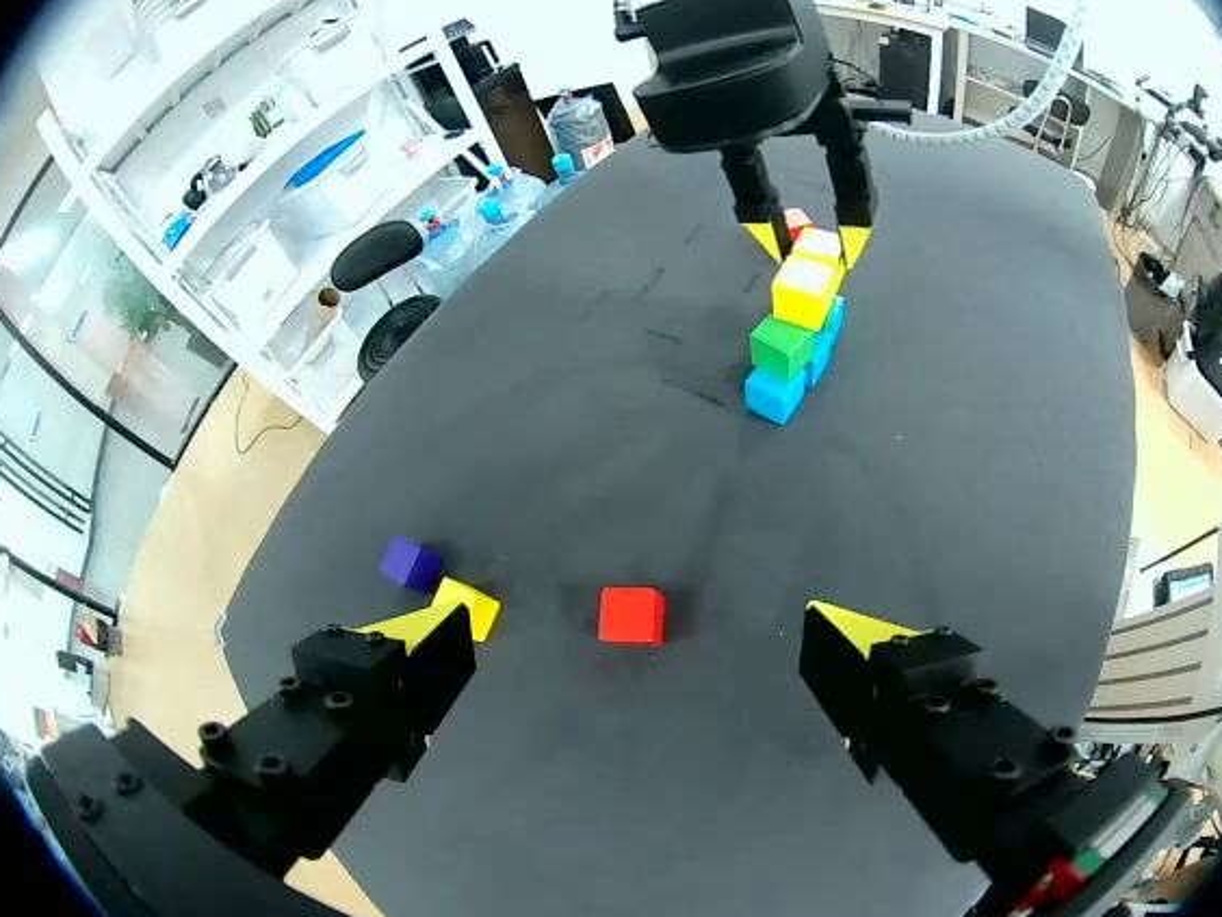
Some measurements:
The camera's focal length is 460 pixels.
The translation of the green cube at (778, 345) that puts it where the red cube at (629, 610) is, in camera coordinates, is 8.8 cm left, 14.7 cm down and 2.3 cm back.
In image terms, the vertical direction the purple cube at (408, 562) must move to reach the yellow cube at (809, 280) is up.
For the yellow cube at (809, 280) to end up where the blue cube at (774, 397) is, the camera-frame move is 1.2 cm left, 6.5 cm down and 4.0 cm forward.
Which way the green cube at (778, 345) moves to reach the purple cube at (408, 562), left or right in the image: left.
